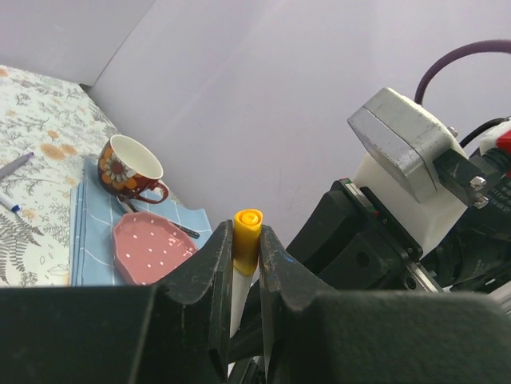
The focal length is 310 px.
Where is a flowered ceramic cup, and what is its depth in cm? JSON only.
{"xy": [130, 170], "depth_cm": 52.6}
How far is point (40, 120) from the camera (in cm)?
56.9
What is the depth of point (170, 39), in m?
0.769
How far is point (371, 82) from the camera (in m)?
0.659
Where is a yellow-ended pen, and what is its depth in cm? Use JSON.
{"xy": [249, 219], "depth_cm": 13.4}
